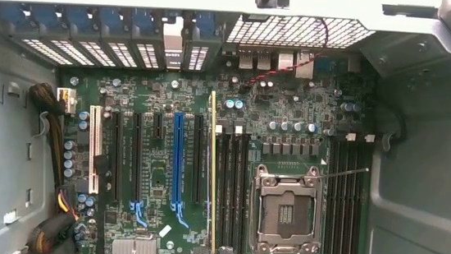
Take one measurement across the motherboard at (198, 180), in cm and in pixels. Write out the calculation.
True size ≈ 31.8 cm
Edge pixels: (66, 183), (367, 178)
Size in the image = √((367 − 66)² + (183 − 178)²) = 301 px
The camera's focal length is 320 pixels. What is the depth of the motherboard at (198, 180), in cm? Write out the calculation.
Distance = focal length × true size / size in the image = 320 × 31.8 / 301 = 33.8 cm
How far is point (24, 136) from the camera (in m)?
0.259
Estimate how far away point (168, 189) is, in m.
0.336
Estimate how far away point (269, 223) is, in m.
0.341
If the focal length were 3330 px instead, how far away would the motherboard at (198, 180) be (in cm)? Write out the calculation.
Distance = focal length × true size / size in the image = 3330 × 31.8 / 301 = 351.8 cm
